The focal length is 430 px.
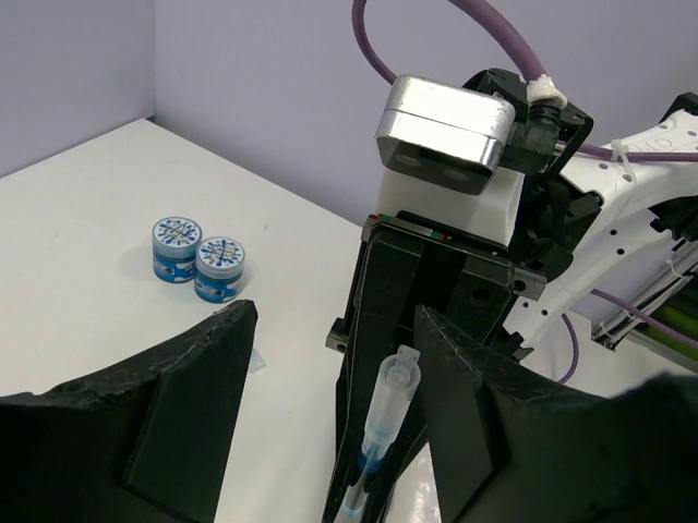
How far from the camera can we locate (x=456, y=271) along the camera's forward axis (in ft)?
0.579

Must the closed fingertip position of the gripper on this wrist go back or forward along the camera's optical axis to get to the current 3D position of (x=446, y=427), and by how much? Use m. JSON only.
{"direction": "back", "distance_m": 0.057}

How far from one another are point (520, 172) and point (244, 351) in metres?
0.116

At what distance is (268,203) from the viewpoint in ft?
2.593

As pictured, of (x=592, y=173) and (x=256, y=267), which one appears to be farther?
(x=256, y=267)

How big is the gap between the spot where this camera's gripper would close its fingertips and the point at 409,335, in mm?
46

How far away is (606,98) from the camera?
607 mm

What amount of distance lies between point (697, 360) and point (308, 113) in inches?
35.03

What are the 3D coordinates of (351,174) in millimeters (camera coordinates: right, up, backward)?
(5, 173, -817)

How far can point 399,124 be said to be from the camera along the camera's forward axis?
0.141 metres

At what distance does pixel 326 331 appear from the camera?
24.43 inches

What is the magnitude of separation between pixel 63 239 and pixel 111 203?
0.101 metres

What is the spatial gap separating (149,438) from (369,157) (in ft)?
2.469

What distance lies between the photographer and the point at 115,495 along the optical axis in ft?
0.212

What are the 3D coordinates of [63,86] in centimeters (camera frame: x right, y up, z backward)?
(-45.2, 28.4, -67.1)

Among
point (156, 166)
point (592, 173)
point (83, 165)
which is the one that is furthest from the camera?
point (156, 166)

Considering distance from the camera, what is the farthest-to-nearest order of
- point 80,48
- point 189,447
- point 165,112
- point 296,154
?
point 165,112, point 296,154, point 80,48, point 189,447

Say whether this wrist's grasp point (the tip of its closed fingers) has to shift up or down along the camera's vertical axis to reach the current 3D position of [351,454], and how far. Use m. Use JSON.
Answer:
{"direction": "down", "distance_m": 0.061}

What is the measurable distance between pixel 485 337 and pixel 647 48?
1.976ft

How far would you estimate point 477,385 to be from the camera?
3.09 inches

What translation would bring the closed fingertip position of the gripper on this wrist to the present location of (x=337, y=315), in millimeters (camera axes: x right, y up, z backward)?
(-11, -59, -499)

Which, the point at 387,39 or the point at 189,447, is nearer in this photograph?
the point at 189,447

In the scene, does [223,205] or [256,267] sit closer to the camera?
[256,267]

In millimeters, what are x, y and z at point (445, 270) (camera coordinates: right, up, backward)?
(40, -2, -178)

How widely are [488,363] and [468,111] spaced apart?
8.6cm

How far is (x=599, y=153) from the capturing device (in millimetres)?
328

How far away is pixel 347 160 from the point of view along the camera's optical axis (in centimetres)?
80.3
